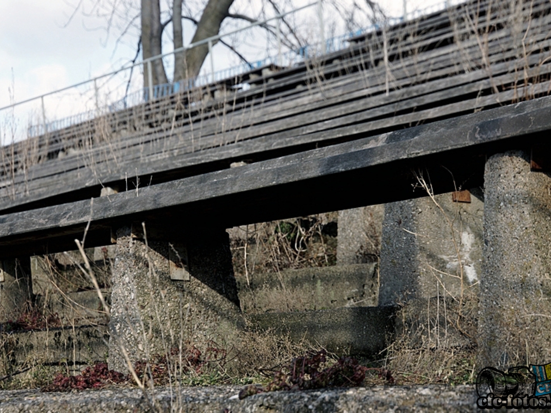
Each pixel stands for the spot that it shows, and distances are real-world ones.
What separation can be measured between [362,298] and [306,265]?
1.51 meters

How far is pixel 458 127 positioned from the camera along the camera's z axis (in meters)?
3.08

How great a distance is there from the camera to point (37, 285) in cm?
834

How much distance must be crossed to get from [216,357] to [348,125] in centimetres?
335

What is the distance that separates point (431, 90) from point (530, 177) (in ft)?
12.9

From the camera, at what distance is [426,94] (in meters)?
6.78

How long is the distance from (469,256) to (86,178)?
3.85 m

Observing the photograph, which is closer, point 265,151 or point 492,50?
point 265,151

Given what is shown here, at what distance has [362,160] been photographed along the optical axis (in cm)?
323

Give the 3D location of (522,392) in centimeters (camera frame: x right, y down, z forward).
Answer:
(84, 63, 232)

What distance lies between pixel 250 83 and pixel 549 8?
493 cm

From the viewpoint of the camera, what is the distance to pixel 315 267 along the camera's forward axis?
6.33 metres

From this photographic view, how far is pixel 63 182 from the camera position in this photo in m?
9.01

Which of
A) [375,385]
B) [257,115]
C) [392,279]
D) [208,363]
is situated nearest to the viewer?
[375,385]

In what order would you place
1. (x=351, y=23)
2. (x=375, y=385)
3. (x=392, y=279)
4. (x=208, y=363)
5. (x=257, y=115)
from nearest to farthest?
(x=375, y=385), (x=208, y=363), (x=392, y=279), (x=257, y=115), (x=351, y=23)

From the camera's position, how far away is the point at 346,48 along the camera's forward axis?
10.5m

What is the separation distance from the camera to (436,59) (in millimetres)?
8007

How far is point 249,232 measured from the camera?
7.20m

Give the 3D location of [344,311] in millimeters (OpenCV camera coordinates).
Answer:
(486, 735, 4784)

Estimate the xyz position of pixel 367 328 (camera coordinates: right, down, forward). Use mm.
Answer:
(637, 846, 4728)

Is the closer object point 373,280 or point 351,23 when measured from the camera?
point 373,280

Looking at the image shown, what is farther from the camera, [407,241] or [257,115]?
[257,115]

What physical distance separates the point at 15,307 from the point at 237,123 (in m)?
3.43
